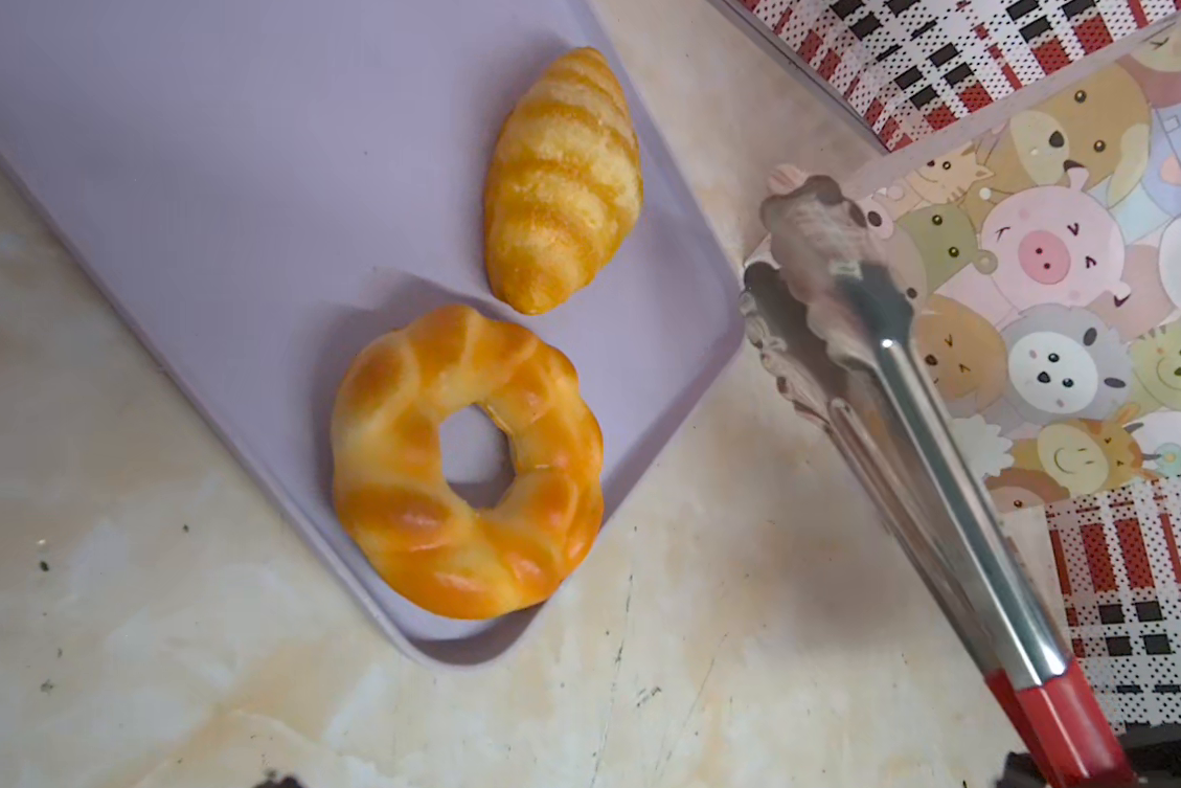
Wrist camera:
How wide do my fingers need to spread to hold the doughnut seen at x=472, y=564? Report lengths in cm. Number only. Answer: 9.9
So how far is the tray seen at x=234, y=10 from the doughnut seen at x=472, y=564? Report lengths in cm. Number only. Answer: 19.8
In this picture, how far from the camera is the tray? Report lengths in cm. Number only. Answer: 24.4
